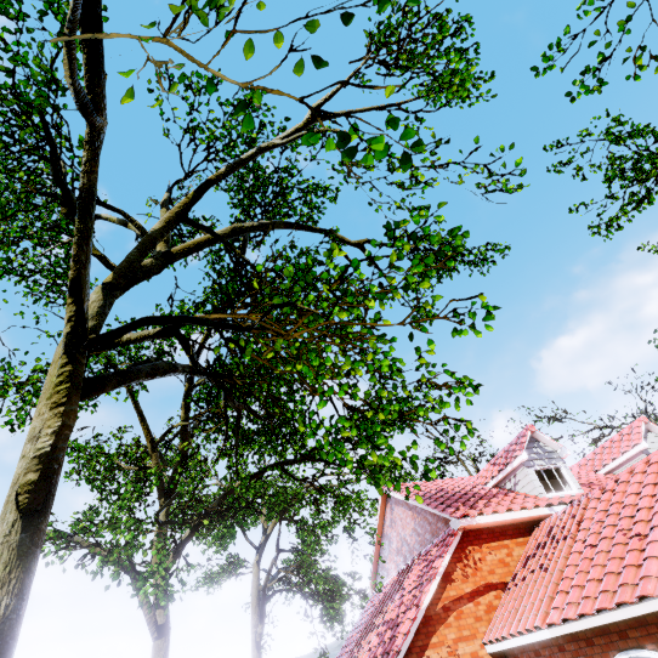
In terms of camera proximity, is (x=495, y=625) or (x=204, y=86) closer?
(x=204, y=86)

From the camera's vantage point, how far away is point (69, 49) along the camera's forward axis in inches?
124

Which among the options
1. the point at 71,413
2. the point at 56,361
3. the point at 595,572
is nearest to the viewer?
the point at 71,413

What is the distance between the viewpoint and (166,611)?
8123mm

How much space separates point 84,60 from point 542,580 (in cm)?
1411

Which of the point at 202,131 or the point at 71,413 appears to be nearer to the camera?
the point at 71,413

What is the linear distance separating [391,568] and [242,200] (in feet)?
57.5

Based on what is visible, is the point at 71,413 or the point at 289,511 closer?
the point at 71,413

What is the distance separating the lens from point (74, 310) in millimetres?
4729

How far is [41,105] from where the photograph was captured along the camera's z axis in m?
6.35

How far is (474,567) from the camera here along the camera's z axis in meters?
12.6

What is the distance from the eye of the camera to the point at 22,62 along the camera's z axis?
20.0ft

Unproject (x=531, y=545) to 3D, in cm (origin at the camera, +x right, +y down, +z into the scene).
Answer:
(646, 693, 1292)

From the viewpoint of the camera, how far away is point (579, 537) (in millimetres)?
10399

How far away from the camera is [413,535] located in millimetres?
16500

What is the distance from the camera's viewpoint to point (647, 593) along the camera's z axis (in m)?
6.94

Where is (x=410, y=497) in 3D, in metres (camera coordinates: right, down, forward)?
(3.31, 6.83, 16.20)

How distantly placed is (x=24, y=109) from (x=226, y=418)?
24.6ft

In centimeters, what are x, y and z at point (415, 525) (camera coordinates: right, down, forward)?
(351, 799, 1630)

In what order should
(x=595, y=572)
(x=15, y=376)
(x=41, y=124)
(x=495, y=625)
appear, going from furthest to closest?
(x=495, y=625), (x=595, y=572), (x=15, y=376), (x=41, y=124)

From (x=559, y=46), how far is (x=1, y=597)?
9891mm

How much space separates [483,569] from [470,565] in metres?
0.43

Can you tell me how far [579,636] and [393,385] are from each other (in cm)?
838
